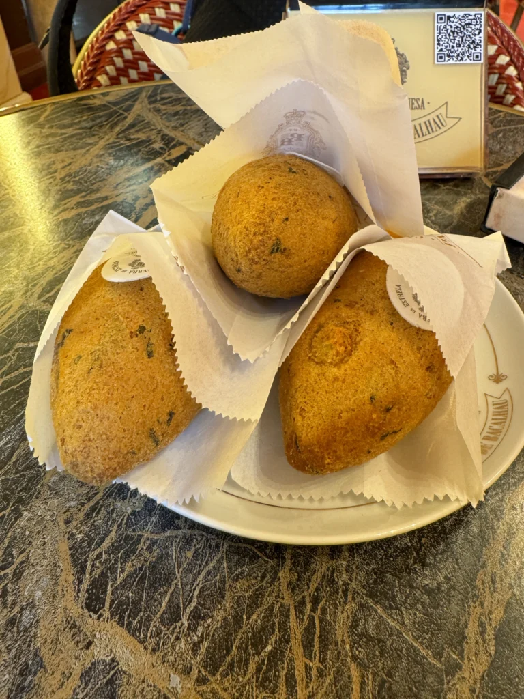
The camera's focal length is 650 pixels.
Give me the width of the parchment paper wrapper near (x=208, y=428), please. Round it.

12 centimetres.

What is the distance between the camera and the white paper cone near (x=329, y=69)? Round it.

30 centimetres.

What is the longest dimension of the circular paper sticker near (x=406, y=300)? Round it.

3 centimetres.

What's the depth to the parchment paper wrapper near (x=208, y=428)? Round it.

31 centimetres.

